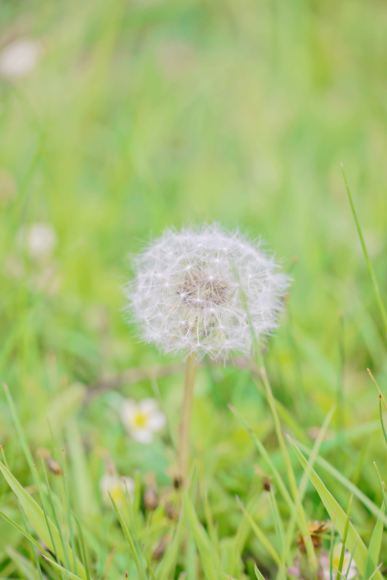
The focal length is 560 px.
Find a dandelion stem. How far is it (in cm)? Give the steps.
Location: (186, 418)
Edge pixels: (182, 481), (191, 355)
Size in the image = √((191 - 182)² + (481 - 355)²) = 126 px
True size ≈ 3.6 cm
Depth = focal length · true size / size in the image = 560 · 3.6 / 126 = 16.0 cm
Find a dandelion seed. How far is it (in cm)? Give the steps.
Location: (205, 293)
Edge pixels: (124, 290), (284, 294)
Size in the image = √((284 - 124)² + (294 - 290)²) = 160 px
True size ≈ 4.5 cm
Depth = focal length · true size / size in the image = 560 · 4.5 / 160 = 15.8 cm
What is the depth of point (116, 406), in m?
0.21
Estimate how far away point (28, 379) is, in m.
0.21
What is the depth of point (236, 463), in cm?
19.6
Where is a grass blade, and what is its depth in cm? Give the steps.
Location: (69, 513)
Edge pixels: (49, 422), (76, 575)
Size in the image = √((76 - 49)² + (575 - 422)²) = 155 px
True size ≈ 3.8 cm
Depth = focal length · true size / size in the image = 560 · 3.8 / 155 = 13.7 cm
